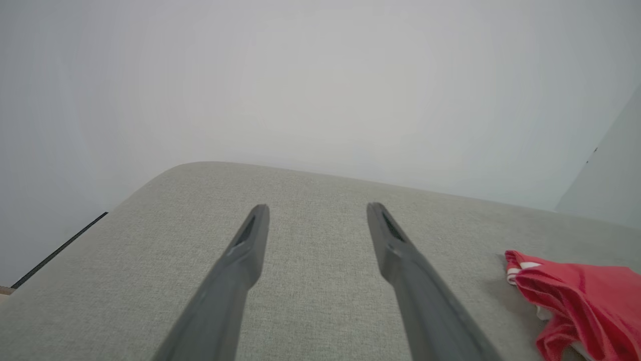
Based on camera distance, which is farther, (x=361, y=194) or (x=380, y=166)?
(x=380, y=166)

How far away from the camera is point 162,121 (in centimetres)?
62.4

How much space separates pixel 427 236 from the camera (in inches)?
13.32

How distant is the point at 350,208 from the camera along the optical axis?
380mm

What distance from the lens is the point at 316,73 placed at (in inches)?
22.34

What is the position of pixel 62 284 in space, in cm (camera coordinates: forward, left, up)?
(22.9, 25.0, -11.2)

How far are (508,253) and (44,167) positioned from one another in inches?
39.01

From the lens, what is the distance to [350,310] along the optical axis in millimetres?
233

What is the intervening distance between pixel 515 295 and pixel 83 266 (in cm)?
47.2

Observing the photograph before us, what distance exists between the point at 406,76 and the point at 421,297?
0.591 meters

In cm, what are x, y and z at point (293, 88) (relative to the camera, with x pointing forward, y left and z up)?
(58.6, 5.6, 19.4)

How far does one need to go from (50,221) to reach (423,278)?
3.121 feet

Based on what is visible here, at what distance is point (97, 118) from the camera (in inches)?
24.37

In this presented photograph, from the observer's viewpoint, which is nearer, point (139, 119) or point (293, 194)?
point (293, 194)

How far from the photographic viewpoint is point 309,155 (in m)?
0.658

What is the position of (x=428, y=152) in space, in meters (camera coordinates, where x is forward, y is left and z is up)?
(0.650, -0.296, 0.047)

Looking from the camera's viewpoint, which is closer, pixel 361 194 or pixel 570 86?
pixel 361 194

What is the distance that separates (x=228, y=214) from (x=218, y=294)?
0.970 feet

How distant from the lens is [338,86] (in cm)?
58.1

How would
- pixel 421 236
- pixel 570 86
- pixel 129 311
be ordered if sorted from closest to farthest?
pixel 129 311
pixel 421 236
pixel 570 86

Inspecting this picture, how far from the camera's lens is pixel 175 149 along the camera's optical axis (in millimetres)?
659

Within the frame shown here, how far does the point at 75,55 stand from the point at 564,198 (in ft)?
4.527

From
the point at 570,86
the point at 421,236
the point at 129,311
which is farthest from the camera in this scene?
the point at 570,86
